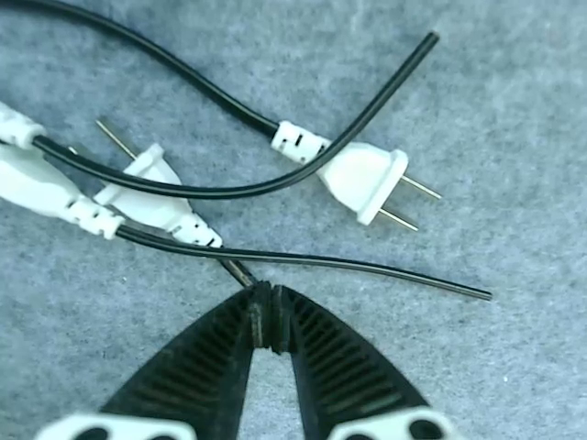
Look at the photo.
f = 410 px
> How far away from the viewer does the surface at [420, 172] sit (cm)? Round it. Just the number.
14
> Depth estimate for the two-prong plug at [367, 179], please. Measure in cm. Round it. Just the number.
13
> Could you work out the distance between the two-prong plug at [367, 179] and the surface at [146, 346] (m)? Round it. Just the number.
0.11
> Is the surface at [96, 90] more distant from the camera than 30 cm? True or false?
false
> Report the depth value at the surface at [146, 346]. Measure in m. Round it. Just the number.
0.17
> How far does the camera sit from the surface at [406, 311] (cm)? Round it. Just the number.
16
